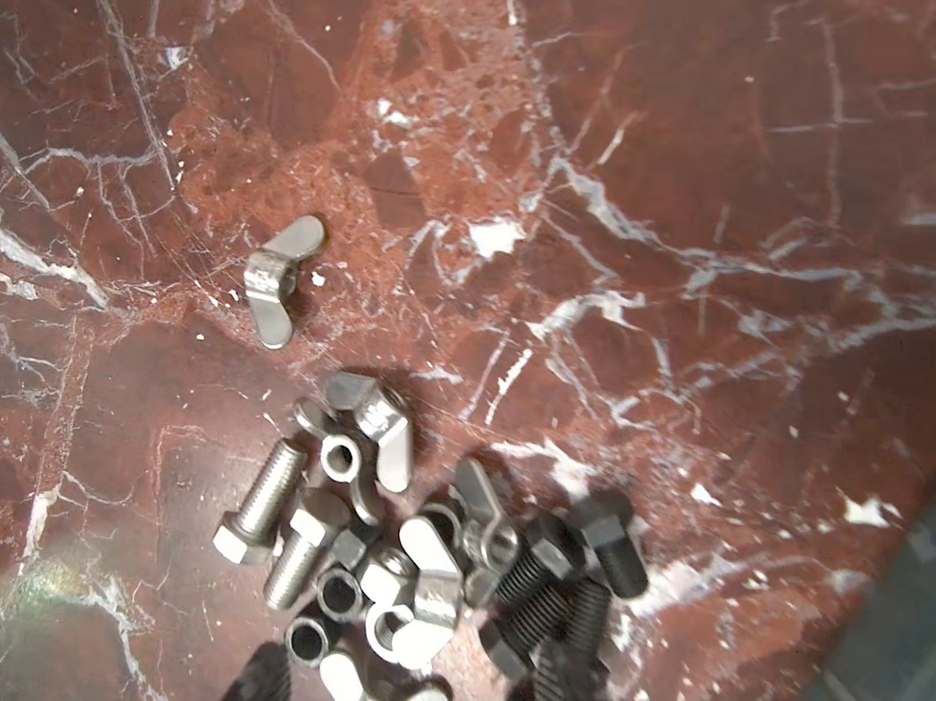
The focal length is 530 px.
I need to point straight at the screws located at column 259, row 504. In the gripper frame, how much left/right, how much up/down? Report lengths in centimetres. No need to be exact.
6 left; 6 down
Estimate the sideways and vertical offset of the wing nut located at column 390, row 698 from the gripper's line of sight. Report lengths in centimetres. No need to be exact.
1 left; 12 down
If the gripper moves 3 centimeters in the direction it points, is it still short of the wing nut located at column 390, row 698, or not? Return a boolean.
True
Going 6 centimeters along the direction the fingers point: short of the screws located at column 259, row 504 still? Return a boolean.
True
